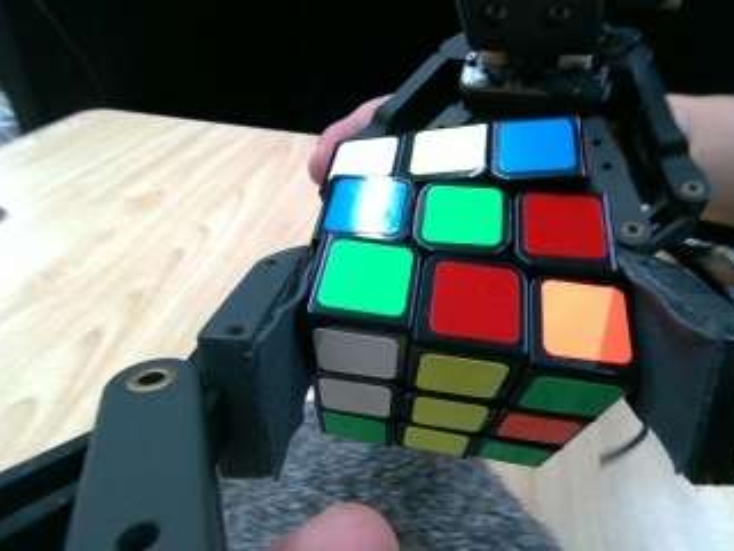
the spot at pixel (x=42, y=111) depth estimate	128.2 centimetres
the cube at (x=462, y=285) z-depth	8.6 centimetres
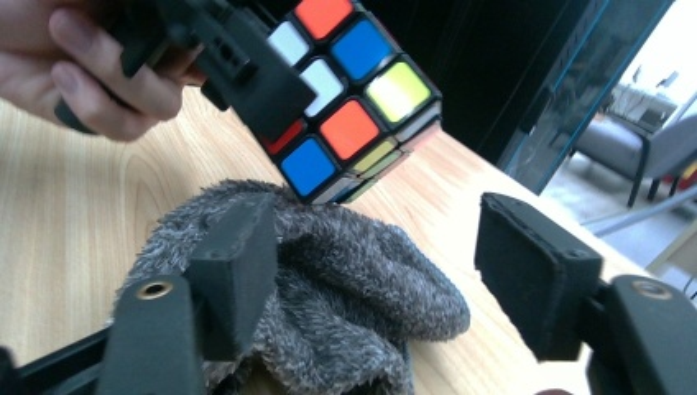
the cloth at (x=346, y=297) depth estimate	18.5 centimetres
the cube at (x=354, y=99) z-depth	11.4 centimetres
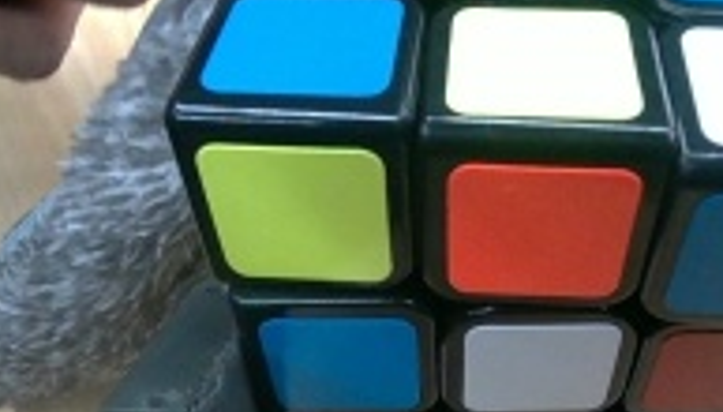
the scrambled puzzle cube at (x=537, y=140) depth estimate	6.3 centimetres
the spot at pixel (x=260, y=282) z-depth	7.7 centimetres
